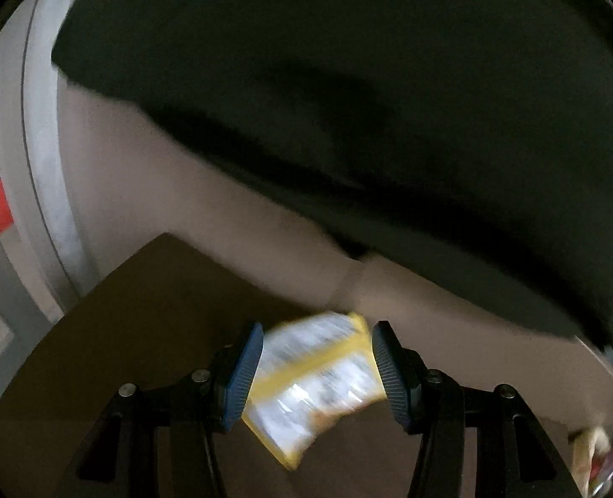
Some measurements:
Query: In this picture, how far from the camera is the spot at pixel <283, 196>? Answer in a sentence.
Result: I'd estimate 4.4 inches.
Query: In this picture, how far from the camera is the spot at pixel <379, 215>? Answer in a sentence.
Result: I'd estimate 4.0 inches.
Query: In this picture, how far from the camera is the spot at pixel <434, 177>? Answer in a sentence.
Result: I'd estimate 3.2 inches.
